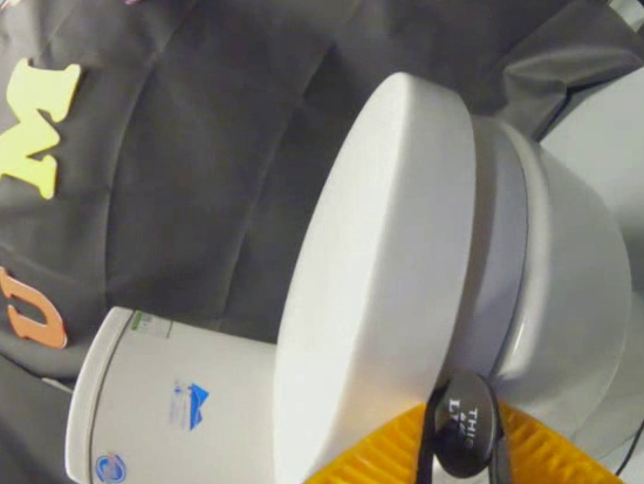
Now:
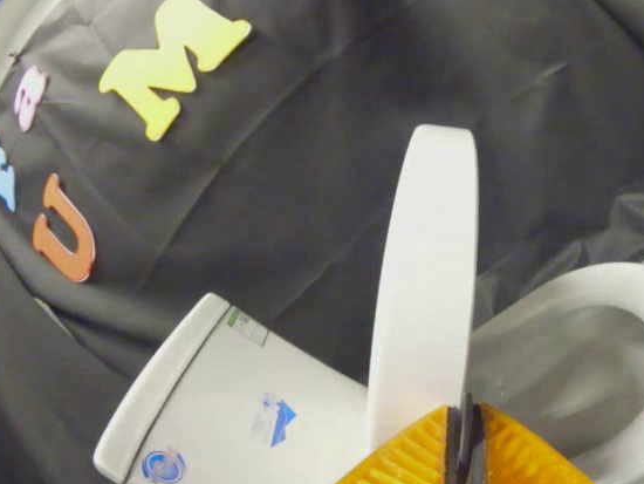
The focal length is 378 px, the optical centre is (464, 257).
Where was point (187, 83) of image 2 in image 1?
[52, 137]
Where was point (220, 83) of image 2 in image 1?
[77, 124]
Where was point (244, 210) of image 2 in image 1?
[149, 219]
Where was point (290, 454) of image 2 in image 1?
[210, 433]
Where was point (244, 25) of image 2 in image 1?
[73, 67]
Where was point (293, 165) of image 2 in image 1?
[169, 161]
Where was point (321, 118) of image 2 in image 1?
[173, 110]
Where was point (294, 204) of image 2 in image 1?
[186, 195]
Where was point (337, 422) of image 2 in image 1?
[253, 390]
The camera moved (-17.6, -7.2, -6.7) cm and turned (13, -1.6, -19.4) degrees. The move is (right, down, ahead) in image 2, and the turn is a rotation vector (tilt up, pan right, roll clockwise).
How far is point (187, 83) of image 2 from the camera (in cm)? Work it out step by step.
Same point in image 1: (52, 137)
Lens distortion: too large to triangulate
Depth ≈ 61.5 cm
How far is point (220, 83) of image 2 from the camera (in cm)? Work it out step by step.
Same point in image 1: (77, 124)
Lens distortion: too large to triangulate
Depth ≈ 65.1 cm
